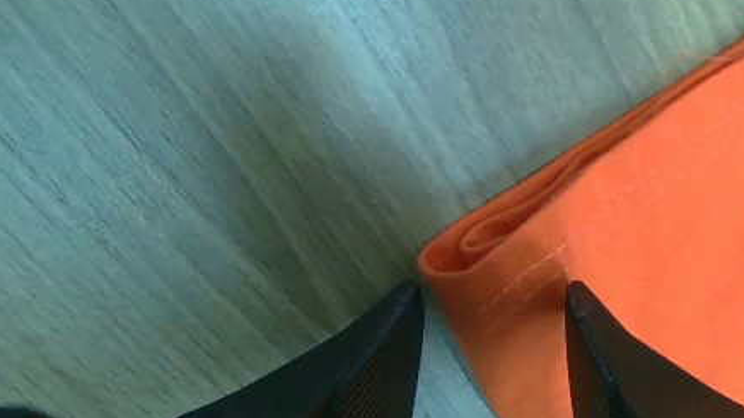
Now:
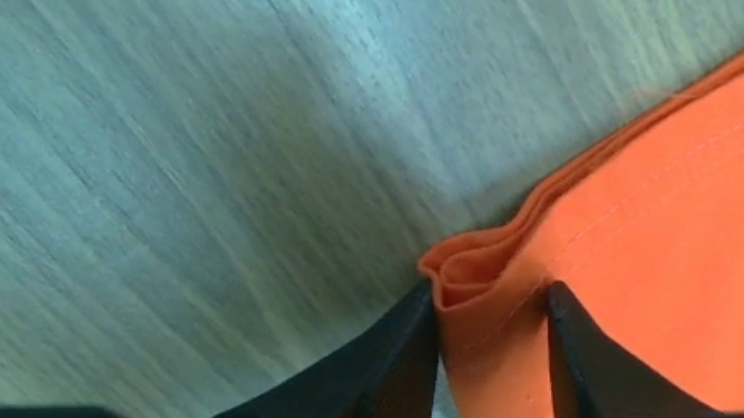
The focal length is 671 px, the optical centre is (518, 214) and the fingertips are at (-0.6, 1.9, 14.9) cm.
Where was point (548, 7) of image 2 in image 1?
out of view
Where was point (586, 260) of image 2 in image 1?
[624, 222]
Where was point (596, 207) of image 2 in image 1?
[635, 169]
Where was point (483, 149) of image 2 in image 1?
[526, 111]
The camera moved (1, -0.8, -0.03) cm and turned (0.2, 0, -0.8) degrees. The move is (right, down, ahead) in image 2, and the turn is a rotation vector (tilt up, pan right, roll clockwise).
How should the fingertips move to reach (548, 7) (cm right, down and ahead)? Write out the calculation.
Same point in image 1: out of view, so can't triangulate
Estimated depth: about 15.2 cm
Right of the camera = (x - centre x) * depth / focal length = (548 - 518) * 15.2 / 671 = 0.7 cm
Down from the camera = (y - centre y) * depth / focal length = (7 - 214) * 15.2 / 671 = -4.7 cm
From the fingertips = (right, down, depth) - fingertips = (0.7, -4.7, 15.2) - (-0.6, 1.9, 14.9) = (1.3, -6.6, 0.3) cm
Between the fingers? no
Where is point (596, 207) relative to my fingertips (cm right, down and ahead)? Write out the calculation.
Same point in image 1: (635, 169)
Lens distortion: small
With the camera's turn undone = (635, 169) rotated by (-0.2, 0, 0.8) degrees = (636, 173)
Disparity in x = 636 - 596 = 40 px
Pixels from centre = 636 - 518 = 118 px
Depth = (focal length * move right - pixels from centre * move ahead) / disparity = (671 * 1 - 118 * (-0.03)) / 40 = (671 - (-3.54)) / 40 = 674.54 / 40 = 16.9 cm
Right of the camera = (x - centre x) * depth / focal length = (596 - 518) * 16.9 / 671 = 2.0 cm
Down from the camera = (y - centre y) * depth / focal length = (207 - 214) * 16.9 / 671 = -0.2 cm
From the fingertips = (right, down, depth) - fingertips = (2.0, -0.2, 16.9) - (-0.6, 1.9, 14.9) = (2.6, -2.1, 2.0) cm
Between the fingers? no
